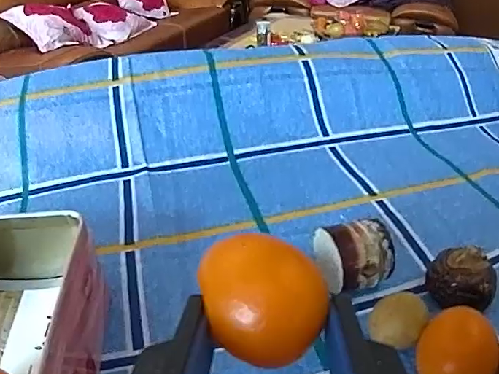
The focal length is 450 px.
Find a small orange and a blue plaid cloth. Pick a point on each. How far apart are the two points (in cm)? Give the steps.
Small orange: pixel (267, 297), depth ≈ 10.5 cm
Blue plaid cloth: pixel (173, 152), depth ≈ 32.4 cm
Offset across the image ≈ 8.9 cm
Depth offset = 32.4 - 10.5 = 21.9 cm
Distance = √(offset across the image² + depth offset²) = √(8.9² + 21.9²) = 23.6 cm
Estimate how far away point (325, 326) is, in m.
0.11
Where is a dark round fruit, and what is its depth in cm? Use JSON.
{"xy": [462, 277], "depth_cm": 19.6}
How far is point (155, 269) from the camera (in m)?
0.23
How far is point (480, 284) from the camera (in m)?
0.19
